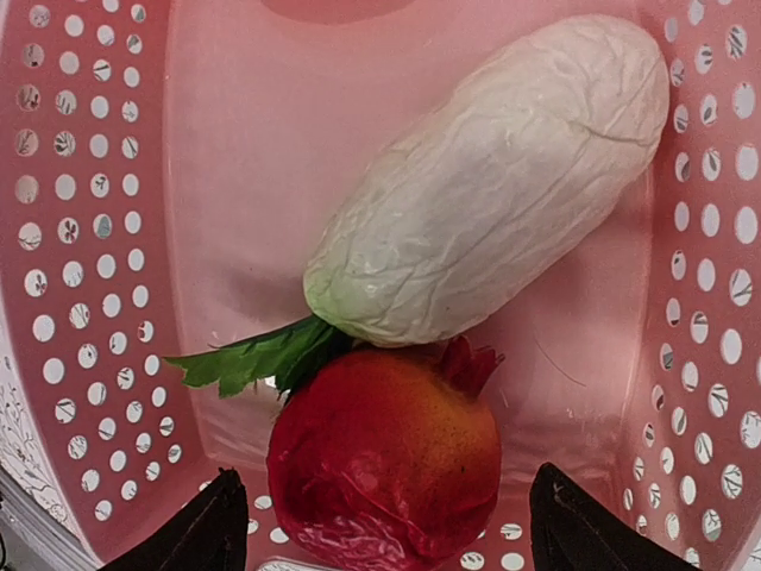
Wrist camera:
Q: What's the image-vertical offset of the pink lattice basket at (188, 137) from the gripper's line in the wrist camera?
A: 7.9 cm up
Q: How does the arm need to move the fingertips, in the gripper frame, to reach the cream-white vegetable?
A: 2.4 cm to the right, 7.2 cm up, 2.2 cm forward
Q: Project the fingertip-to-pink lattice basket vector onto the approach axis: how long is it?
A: about 9.7 cm
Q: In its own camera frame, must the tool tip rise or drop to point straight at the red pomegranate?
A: up
